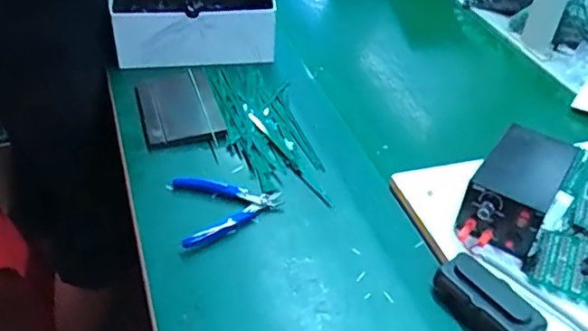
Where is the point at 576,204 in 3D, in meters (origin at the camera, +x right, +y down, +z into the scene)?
(0.322, 0.045, 0.675)

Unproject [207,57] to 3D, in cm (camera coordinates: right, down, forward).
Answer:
(-13.3, -16.7, 91.5)

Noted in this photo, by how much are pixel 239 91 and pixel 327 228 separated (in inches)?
11.43

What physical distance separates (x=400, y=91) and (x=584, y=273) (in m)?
0.419

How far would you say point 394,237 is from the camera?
66.6 centimetres

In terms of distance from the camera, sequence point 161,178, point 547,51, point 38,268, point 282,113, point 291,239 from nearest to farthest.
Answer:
point 291,239 < point 161,178 < point 282,113 < point 547,51 < point 38,268

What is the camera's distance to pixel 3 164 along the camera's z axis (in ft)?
3.638

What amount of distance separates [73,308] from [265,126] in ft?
1.974

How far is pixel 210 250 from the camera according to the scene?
2.078 ft

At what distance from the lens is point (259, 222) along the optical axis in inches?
26.23

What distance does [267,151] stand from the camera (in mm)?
763

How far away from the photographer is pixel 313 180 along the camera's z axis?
0.735m

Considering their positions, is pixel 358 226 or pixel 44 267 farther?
pixel 44 267

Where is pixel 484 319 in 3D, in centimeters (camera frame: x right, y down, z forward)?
(17.7, 14.3, 55.2)

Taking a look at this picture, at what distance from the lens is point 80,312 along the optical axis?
3.741ft

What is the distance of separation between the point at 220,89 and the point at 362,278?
37.9 centimetres

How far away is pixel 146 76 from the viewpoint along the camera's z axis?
88.6 centimetres

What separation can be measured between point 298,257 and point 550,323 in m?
0.252

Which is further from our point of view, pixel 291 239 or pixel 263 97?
pixel 263 97

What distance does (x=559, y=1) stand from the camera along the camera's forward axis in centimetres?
102.1

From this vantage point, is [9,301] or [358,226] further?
[9,301]

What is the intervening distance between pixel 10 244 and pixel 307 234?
65.3 cm

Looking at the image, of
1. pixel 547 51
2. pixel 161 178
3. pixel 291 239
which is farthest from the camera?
pixel 547 51
